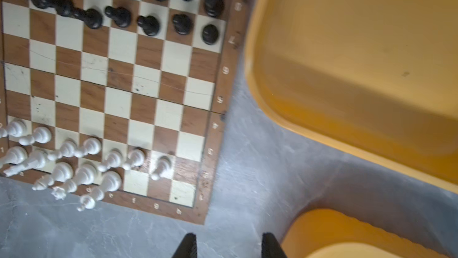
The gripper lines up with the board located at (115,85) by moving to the left.
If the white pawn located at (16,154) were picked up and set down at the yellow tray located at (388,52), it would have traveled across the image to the right.
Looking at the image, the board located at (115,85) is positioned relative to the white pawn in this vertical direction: up.
